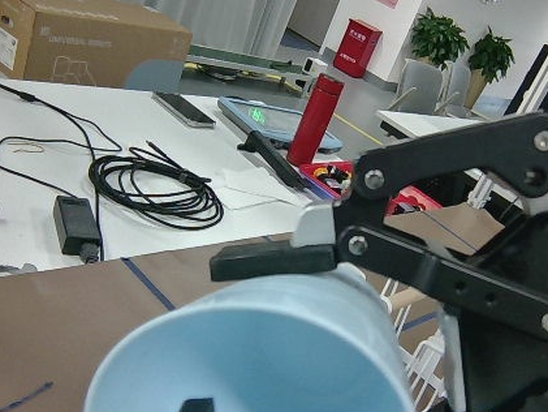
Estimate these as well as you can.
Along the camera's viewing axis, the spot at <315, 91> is 1368 millimetres out.
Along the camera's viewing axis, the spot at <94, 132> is 1195 millimetres out.
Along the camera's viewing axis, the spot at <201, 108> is 1533 millimetres out.
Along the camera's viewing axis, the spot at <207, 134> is 1393 millimetres out.
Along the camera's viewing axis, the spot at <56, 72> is 2862 millimetres out.
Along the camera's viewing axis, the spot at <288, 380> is 191 millimetres out.
